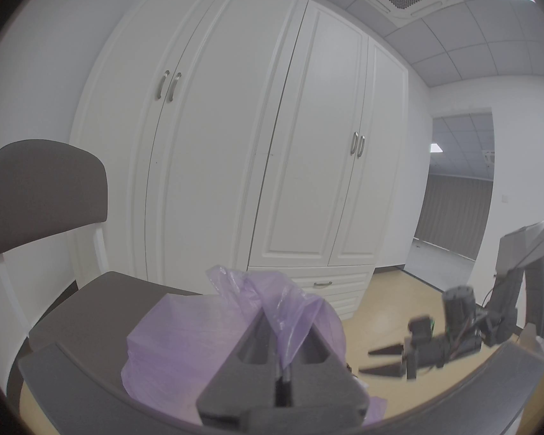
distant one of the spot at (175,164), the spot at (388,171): The spot at (388,171).
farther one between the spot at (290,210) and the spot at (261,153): The spot at (290,210).
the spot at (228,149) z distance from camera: 0.531 meters.
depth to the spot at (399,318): 0.977 meters.
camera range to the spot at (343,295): 0.875 meters.
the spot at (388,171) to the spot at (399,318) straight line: 1.160 meters.
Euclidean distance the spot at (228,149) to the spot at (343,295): 0.961 meters.
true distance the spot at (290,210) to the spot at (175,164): 0.453 meters.
